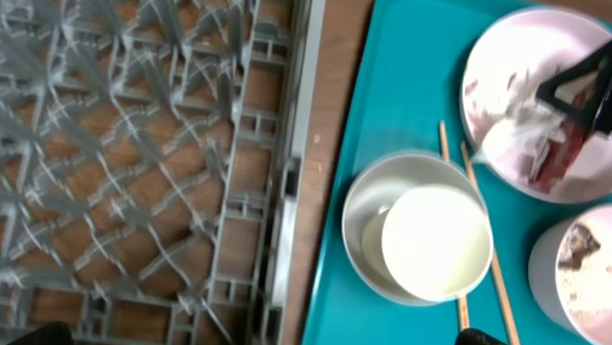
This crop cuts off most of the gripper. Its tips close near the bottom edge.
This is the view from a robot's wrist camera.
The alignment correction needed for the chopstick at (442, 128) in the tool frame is 16.7cm right and 2.6cm down.
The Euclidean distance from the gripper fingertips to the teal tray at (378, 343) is 28.0cm.
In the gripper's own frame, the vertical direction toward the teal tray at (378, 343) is down.
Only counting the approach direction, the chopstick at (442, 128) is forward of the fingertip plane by 29.1cm.
